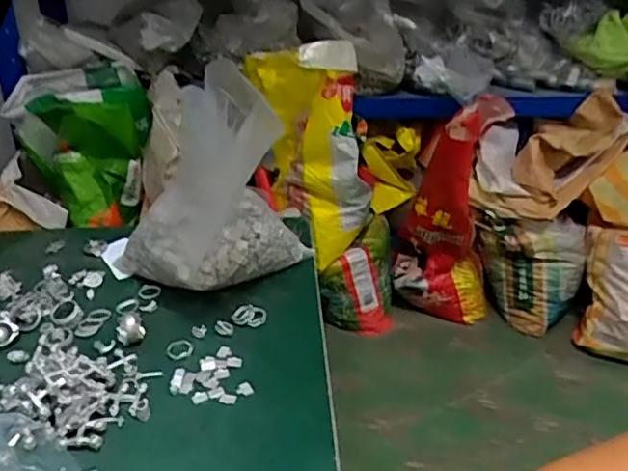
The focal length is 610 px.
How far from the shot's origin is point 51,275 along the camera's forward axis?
24.73 inches

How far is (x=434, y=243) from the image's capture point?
1633 mm

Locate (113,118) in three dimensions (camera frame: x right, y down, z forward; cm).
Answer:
(-46.1, -26.9, 140.7)

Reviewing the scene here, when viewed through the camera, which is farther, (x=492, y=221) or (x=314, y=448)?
(x=492, y=221)

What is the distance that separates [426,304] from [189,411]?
1348mm

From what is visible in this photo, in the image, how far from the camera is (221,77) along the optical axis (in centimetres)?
52.7

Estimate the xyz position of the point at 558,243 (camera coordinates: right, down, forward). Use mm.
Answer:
(675, 23, 1693)

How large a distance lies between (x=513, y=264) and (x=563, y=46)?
675mm

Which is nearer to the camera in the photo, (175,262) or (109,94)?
(175,262)

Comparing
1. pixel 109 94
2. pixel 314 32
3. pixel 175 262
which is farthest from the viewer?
pixel 314 32

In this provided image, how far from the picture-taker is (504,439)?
4.551 ft

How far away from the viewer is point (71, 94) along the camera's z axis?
1507mm

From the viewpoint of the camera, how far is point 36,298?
59.2 cm

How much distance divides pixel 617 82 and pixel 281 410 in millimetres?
1631

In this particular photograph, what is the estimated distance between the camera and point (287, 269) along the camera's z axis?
2.081 ft

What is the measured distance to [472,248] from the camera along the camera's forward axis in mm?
1730

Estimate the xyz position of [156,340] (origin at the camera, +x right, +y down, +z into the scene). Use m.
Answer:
(-0.140, 0.093, 0.544)

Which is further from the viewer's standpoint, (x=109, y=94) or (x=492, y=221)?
(x=492, y=221)

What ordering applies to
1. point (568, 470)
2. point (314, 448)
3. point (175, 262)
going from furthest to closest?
point (175, 262), point (314, 448), point (568, 470)

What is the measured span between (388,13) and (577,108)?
0.63 m

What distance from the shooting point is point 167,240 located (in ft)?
1.86

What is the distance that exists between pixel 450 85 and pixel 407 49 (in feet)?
0.51

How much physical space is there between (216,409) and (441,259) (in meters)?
1.25
